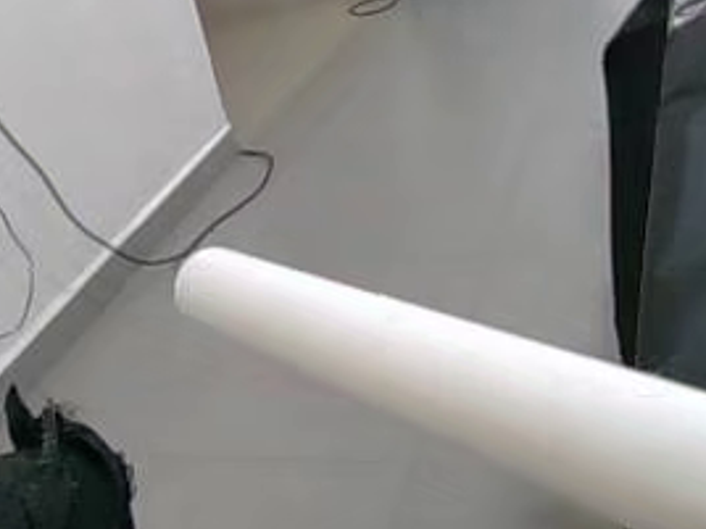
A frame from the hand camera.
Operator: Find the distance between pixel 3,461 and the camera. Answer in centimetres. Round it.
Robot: 9 cm.
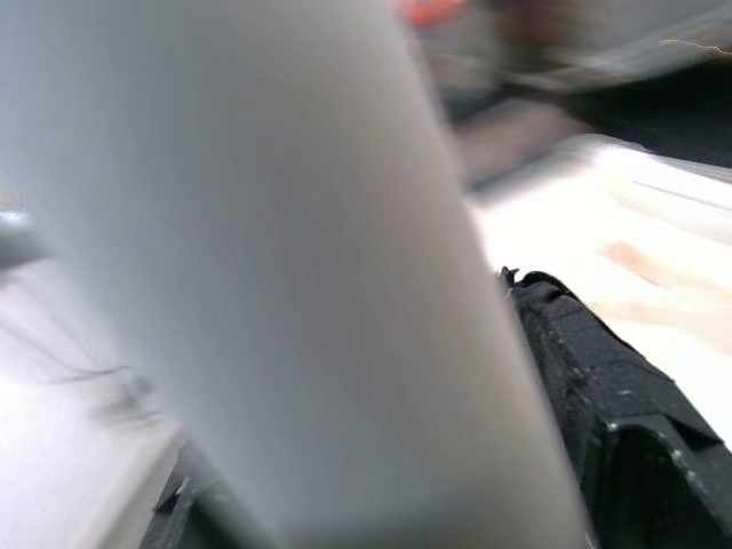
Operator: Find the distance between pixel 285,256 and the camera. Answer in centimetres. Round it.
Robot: 4 cm.
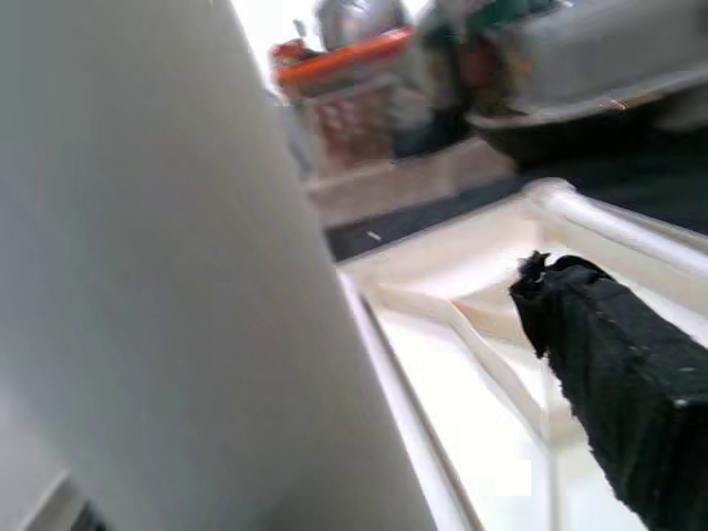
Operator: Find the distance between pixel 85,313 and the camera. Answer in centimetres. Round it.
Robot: 7 cm.
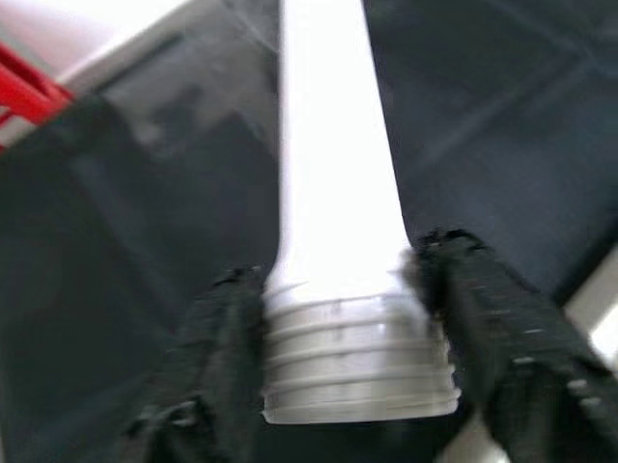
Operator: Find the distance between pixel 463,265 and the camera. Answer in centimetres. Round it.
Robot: 8 cm.
